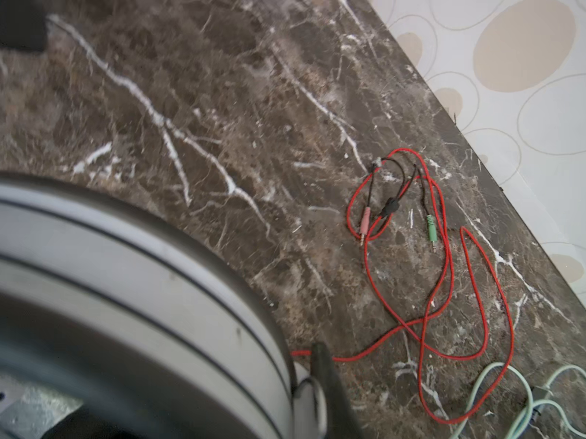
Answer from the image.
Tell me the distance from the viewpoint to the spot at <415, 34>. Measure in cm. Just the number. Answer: 42.1
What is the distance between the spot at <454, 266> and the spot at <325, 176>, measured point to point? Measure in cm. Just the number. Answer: 21.3
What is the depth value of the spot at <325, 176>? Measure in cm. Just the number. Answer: 30.5
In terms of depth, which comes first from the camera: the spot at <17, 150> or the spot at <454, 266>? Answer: spot at <17, 150>
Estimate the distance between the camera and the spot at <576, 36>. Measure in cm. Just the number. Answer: 30.5
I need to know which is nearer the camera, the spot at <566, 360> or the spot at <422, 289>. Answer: spot at <422, 289>
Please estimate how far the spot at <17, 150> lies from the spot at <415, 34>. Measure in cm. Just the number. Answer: 55.0
